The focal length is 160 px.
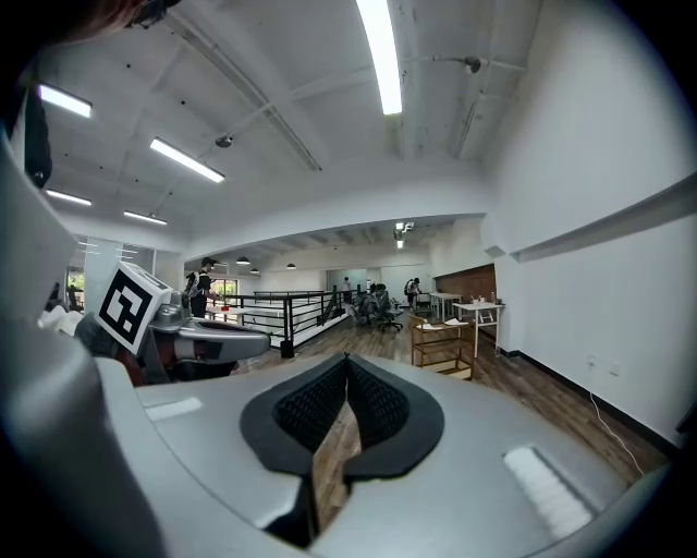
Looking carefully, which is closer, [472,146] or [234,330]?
[234,330]

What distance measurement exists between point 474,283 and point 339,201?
3.43m

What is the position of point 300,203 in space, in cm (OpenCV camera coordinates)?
(-91.1, -131.2, 291.5)

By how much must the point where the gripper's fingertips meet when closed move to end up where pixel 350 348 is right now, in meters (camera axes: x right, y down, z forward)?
(0.042, 1.356, 2.792)

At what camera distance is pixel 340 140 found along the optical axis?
7.389 ft

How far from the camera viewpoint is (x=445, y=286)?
556.9cm

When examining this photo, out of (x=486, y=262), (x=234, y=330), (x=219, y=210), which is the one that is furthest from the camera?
(x=219, y=210)

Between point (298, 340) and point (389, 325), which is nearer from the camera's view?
point (298, 340)

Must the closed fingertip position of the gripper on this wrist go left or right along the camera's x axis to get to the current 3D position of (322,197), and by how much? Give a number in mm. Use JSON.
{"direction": "left", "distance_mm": 445}

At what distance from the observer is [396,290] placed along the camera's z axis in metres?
5.59

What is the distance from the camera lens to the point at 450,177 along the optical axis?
2129 mm

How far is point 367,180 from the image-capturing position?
2.54 metres

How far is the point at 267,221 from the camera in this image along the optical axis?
313.3cm

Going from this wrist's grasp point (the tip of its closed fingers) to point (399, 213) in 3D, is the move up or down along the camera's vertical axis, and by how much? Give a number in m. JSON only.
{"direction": "up", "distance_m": 0.955}

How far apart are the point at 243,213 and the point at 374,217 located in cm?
309.9

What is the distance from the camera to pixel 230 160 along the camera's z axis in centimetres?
245.6

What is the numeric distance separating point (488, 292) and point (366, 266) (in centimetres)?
373.3

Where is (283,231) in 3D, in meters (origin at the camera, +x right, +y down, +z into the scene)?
(-1.231, -0.782, 2.974)

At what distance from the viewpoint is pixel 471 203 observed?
6.633ft

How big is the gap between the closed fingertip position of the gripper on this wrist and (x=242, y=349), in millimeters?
114

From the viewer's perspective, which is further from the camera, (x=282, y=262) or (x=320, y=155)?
(x=282, y=262)

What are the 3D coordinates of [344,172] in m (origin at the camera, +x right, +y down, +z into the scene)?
(-0.063, -1.780, 2.672)

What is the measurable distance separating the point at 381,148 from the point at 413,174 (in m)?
0.73

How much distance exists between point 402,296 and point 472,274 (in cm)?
256.2

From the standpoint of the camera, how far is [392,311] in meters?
4.08

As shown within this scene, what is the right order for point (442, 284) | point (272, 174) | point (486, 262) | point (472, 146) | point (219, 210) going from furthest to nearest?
point (442, 284), point (219, 210), point (272, 174), point (486, 262), point (472, 146)

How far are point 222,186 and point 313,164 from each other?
249.0 cm
